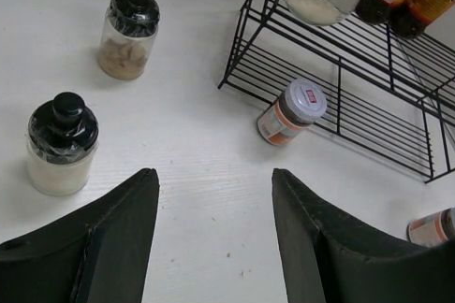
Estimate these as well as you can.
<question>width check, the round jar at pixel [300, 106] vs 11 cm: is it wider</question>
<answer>No.</answer>
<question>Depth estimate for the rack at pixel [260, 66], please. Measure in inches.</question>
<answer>~24.6 in.</answer>
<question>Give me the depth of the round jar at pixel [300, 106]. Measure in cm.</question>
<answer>~48.2 cm.</answer>
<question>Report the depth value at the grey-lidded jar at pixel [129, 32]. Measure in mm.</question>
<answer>~426 mm.</answer>
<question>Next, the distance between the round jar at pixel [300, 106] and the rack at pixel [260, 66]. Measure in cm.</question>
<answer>~16.8 cm.</answer>
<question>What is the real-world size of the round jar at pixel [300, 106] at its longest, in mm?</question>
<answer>~106 mm.</answer>
